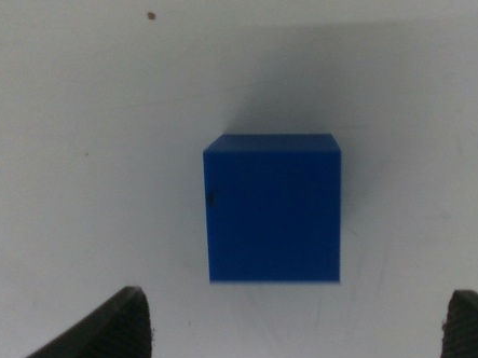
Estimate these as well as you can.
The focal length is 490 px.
Q: teleop check: sideways distance from claw to the blue cube at (273, 173)?
A: left: 0.6 centimeters
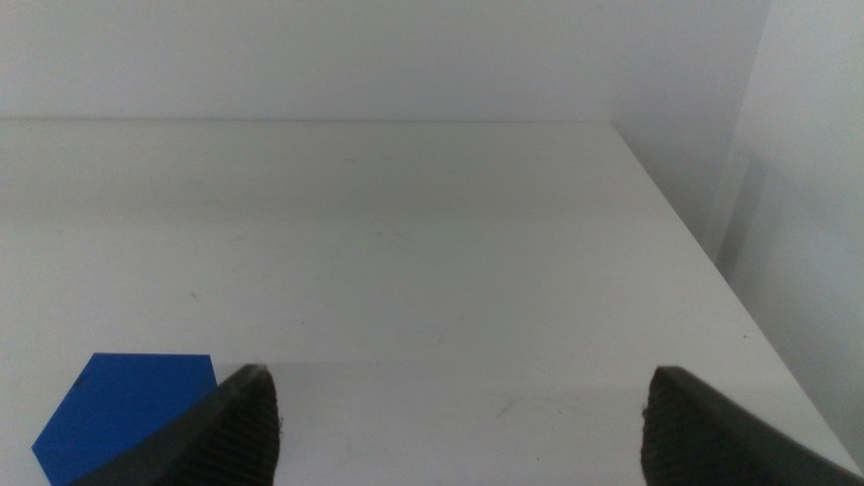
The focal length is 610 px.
Q: teleop check: sideways distance from claw to the blue cube at (132, 390)?
A: left: 12.8 centimeters
